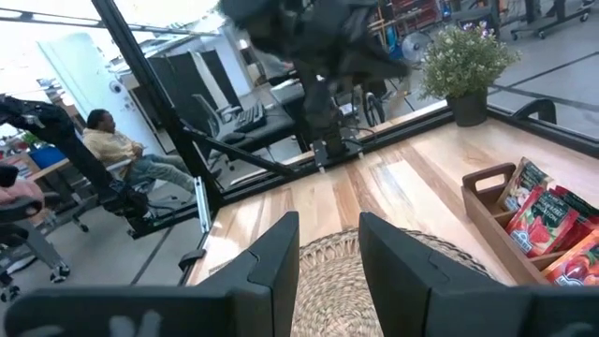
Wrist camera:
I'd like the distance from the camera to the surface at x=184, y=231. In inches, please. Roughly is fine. 112 in.
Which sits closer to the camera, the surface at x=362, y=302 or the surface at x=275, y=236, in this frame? The surface at x=275, y=236.
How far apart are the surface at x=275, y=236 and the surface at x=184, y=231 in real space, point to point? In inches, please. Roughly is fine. 119 in.
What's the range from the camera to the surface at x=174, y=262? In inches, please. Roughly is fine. 94 in.
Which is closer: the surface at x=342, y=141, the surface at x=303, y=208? The surface at x=303, y=208.
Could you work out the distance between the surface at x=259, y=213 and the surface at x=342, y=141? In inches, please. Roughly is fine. 11 in.
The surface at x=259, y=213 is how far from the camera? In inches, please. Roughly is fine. 28 in.
